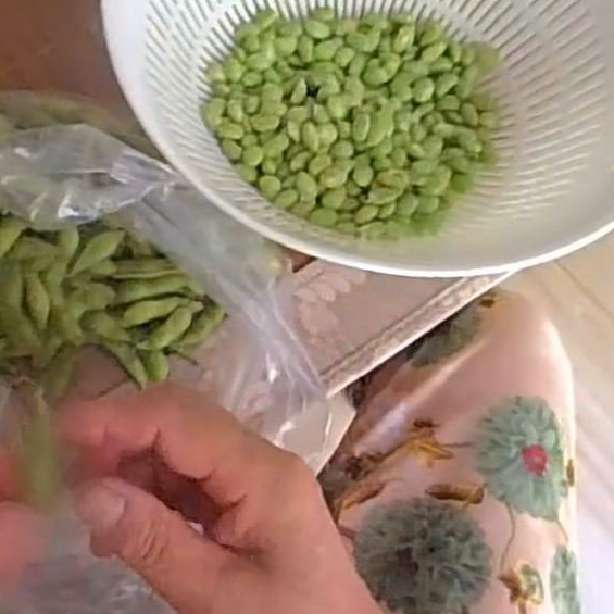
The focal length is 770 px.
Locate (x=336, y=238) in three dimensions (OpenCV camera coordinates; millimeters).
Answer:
(13, -34, 399)

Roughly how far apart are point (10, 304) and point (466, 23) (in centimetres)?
31.6

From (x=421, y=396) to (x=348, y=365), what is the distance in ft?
0.23

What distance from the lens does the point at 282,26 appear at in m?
0.48

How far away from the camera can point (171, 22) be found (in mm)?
428

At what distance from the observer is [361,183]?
0.43 metres

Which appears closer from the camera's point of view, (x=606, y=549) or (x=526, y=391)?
(x=526, y=391)

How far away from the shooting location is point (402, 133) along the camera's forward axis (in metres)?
0.45

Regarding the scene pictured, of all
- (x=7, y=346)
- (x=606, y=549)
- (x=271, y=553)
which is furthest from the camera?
(x=606, y=549)

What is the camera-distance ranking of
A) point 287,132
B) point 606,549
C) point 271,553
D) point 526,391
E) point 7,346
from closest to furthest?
point 271,553 < point 7,346 < point 287,132 < point 526,391 < point 606,549

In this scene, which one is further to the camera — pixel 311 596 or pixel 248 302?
pixel 248 302

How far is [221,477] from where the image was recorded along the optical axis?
0.25 metres

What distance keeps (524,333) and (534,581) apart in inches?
5.70

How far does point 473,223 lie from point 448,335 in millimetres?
95

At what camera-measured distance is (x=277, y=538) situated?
0.819ft

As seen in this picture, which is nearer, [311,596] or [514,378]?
[311,596]

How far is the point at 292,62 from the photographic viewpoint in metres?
0.47

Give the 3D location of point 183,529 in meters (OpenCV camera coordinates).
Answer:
(-0.040, 0.072, 0.245)

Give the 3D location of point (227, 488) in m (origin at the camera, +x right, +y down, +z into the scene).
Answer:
(-0.027, 0.059, 0.250)

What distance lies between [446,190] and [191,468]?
0.865ft

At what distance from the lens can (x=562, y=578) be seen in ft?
1.52

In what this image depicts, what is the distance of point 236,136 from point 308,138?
0.04 meters

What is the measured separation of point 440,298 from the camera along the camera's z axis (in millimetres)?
455
